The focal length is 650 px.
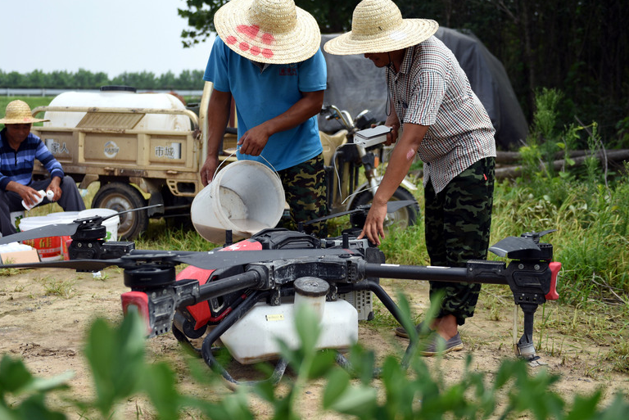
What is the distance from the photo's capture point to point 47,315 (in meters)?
3.75

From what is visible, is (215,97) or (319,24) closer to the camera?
(215,97)

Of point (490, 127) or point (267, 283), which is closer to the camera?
point (267, 283)

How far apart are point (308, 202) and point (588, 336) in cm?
169

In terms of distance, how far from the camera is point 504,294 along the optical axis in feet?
14.7

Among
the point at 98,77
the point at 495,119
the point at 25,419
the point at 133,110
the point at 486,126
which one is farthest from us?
the point at 98,77

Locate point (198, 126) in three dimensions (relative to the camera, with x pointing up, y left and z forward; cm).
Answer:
(74, 102, 564)

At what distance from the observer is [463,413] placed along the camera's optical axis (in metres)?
0.89

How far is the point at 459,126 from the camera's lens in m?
2.99

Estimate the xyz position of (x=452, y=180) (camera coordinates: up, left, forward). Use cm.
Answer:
(14, -65, 309)

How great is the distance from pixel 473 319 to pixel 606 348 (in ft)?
2.49

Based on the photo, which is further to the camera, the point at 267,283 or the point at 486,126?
the point at 486,126

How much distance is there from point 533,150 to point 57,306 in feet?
15.9

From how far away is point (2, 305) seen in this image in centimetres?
393

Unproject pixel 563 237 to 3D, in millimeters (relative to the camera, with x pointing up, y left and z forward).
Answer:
(-205, -1838, 4840)

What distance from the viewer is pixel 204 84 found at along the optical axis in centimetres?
580

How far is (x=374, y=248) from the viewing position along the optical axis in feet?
9.98

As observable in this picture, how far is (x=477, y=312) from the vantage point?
4091 millimetres

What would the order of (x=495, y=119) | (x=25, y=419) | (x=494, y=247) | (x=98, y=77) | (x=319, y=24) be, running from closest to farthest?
(x=25, y=419) < (x=494, y=247) < (x=495, y=119) < (x=319, y=24) < (x=98, y=77)

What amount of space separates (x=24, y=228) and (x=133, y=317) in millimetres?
4622

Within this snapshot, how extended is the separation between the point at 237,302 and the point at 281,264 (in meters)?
0.27

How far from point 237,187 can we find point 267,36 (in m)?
0.84

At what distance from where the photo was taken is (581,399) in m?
0.75
